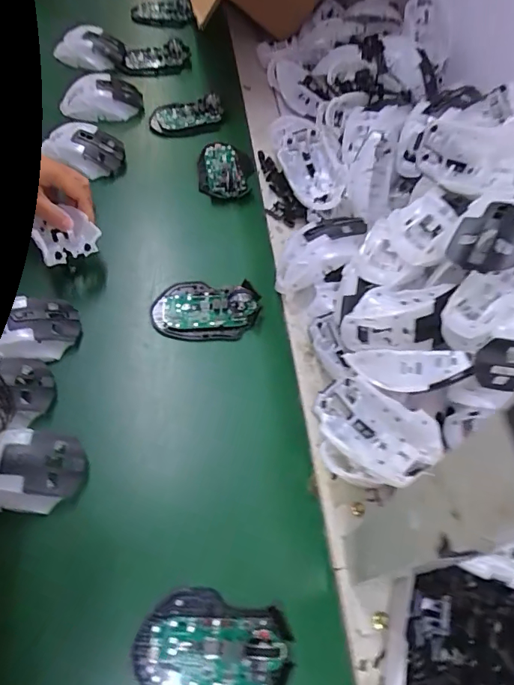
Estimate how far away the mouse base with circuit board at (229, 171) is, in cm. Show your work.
Edges: (225, 142), (225, 201)
True span: about 7.8 cm
Apparent span = 201 - 142 = 59 px
Focal length: about 460 px
Distance = focal length * true span / apparent span = 460 * 7.8 / 59 = 60.8 cm
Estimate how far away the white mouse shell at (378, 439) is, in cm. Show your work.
Edges: (324, 389), (429, 468)
True span: about 11.0 cm
Apparent span = sqrt((429 - 324)^2 + (468 - 389)^2) = 131 px
Distance = focal length * true span / apparent span = 460 * 11.0 / 131 = 38.6 cm
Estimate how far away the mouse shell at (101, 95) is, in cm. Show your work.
Edges: (59, 105), (143, 103)
True span: about 12.3 cm
Apparent span = sqrt((143 - 59)^2 + (105 - 103)^2) = 84 px
Distance = focal length * true span / apparent span = 460 * 12.3 / 84 = 67.4 cm
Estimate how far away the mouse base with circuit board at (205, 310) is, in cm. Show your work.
Edges: (150, 312), (261, 309)
True span: about 12.0 cm
Apparent span = sqrt((261 - 150)^2 + (312 - 309)^2) = 111 px
Distance = focal length * true span / apparent span = 460 * 12.0 / 111 = 49.7 cm
